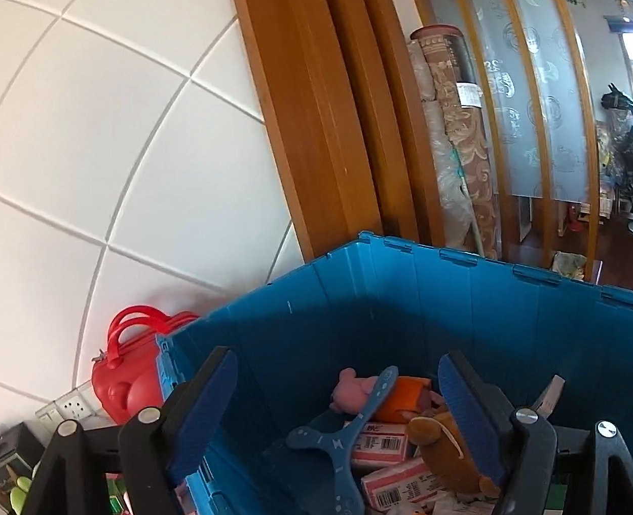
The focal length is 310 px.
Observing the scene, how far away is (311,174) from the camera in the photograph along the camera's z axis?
715 mm

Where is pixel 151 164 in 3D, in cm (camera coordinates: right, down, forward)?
(-36.7, -20.8, 60.2)

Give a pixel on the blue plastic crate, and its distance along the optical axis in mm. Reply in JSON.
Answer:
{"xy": [488, 302], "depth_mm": 364}

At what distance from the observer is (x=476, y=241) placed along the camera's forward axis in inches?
41.79

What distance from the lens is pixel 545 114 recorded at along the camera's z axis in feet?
2.935

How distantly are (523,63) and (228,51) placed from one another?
1.098 m

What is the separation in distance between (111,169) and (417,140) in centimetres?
81.2

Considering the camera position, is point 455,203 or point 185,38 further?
point 455,203

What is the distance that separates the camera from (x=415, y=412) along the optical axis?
0.421 metres

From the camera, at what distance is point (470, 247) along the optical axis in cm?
107.8

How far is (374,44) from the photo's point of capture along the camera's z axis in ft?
2.291

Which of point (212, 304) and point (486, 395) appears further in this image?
point (212, 304)

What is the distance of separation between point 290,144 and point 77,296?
59.3cm

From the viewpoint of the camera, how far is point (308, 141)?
0.696 meters

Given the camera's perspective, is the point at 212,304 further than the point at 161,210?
Yes

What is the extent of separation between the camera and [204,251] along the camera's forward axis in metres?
0.709

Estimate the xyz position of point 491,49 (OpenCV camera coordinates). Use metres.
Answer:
(0.715, -0.887, 0.937)

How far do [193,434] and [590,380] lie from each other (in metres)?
0.409
